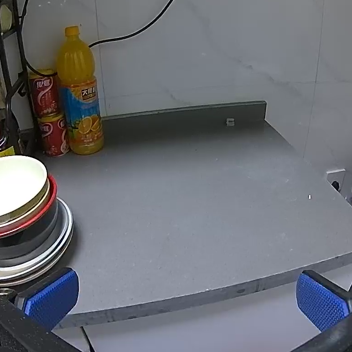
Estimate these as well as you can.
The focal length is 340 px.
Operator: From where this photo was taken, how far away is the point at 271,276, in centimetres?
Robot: 43.3 centimetres
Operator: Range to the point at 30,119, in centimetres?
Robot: 71.2 centimetres
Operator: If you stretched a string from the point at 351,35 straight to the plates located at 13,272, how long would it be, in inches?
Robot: 37.5 inches
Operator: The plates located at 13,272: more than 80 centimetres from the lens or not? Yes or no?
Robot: no
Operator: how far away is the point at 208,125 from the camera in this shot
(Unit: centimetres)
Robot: 82.0 centimetres
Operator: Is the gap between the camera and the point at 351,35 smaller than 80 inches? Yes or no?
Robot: yes
